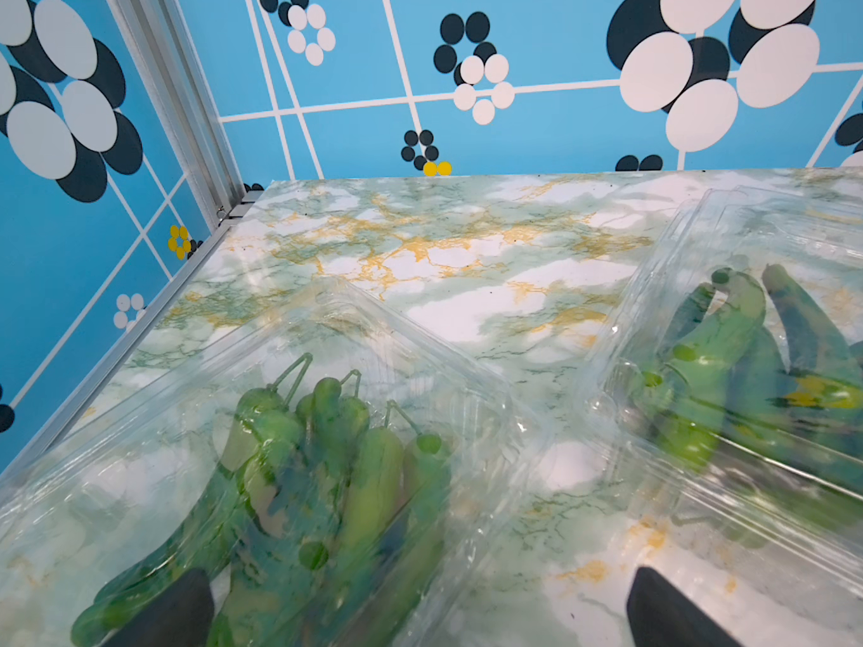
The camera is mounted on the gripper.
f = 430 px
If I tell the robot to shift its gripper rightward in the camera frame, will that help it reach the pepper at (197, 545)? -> No
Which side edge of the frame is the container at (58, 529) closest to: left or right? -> Left
